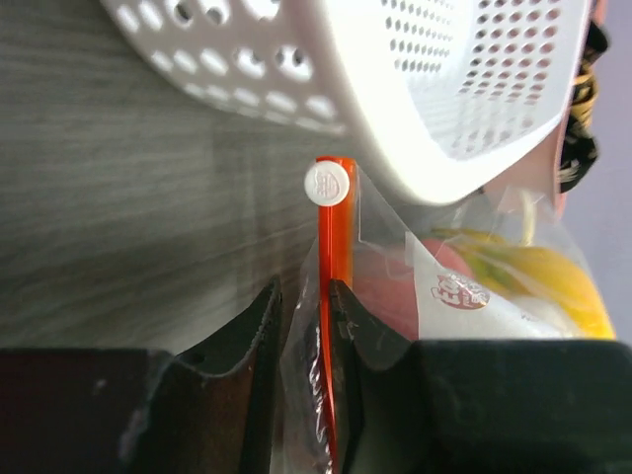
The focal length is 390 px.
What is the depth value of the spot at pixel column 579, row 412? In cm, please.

3.1 centimeters

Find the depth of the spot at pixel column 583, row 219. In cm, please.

61.0 centimeters

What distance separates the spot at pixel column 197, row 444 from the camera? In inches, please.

1.6 inches

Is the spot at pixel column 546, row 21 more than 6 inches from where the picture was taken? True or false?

True

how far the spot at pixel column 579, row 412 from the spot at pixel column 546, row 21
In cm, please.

34.6 centimeters

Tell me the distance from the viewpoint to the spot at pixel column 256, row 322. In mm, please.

99 millimeters

